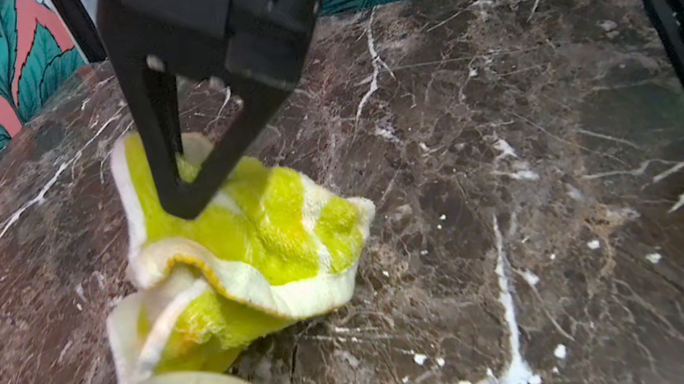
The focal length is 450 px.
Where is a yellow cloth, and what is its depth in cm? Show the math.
Location: (252, 267)
Edges: (128, 261), (356, 265)
Size in pixels = sqrt((356 - 128)**2 + (265 - 261)**2) = 228 px
Actual size ~ 10.4 cm
Depth = focal length * actual size / size in pixels = 450 * 10.4 / 228 = 20.5 cm
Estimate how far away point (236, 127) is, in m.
0.14
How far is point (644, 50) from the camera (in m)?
0.34
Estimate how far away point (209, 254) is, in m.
0.18
